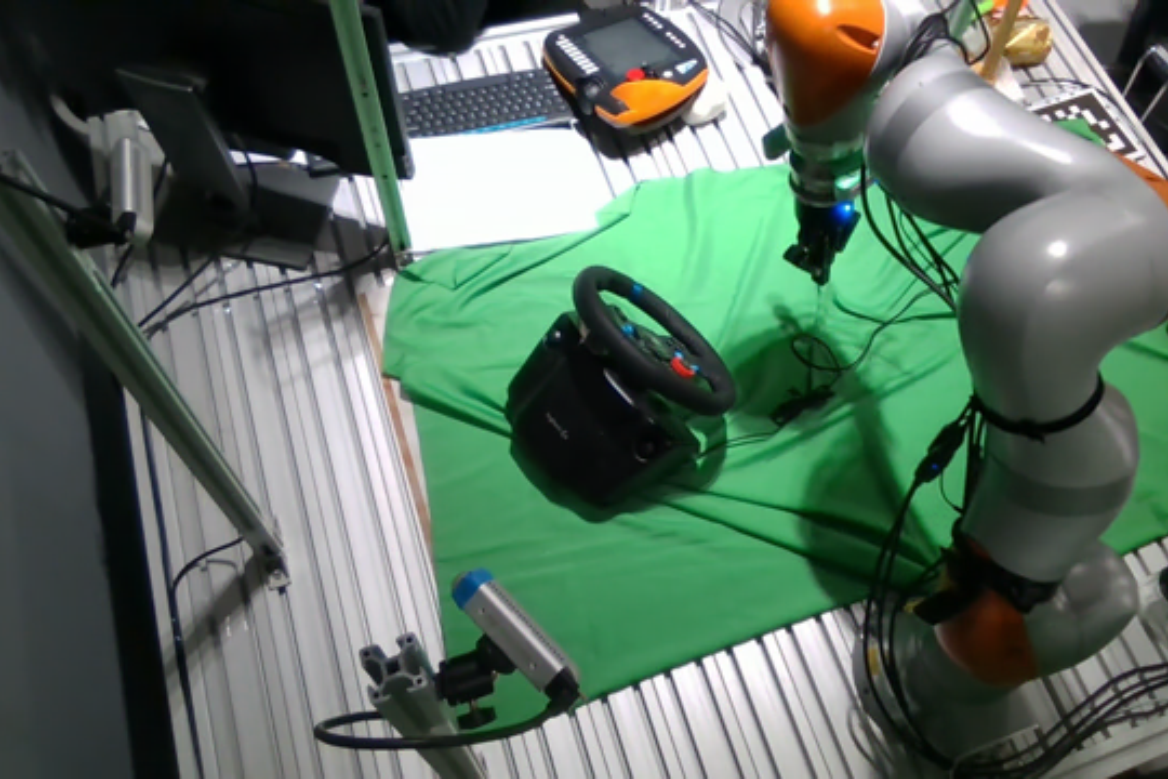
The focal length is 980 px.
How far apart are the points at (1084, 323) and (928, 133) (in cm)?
23.2
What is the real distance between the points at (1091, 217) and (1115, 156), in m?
0.108
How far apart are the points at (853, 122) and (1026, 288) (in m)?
0.395
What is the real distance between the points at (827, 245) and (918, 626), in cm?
49.7
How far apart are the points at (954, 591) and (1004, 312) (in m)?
0.323
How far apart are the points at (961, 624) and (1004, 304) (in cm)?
35.2
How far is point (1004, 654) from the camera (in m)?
0.944
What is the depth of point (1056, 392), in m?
0.796
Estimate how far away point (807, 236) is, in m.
1.246
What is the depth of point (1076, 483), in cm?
85.9
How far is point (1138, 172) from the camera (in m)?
0.821
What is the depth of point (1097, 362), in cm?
79.5
